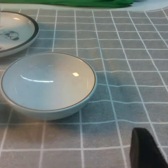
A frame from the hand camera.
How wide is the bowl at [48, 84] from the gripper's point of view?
~12.6 centimeters
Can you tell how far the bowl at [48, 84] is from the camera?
~32.4 centimeters
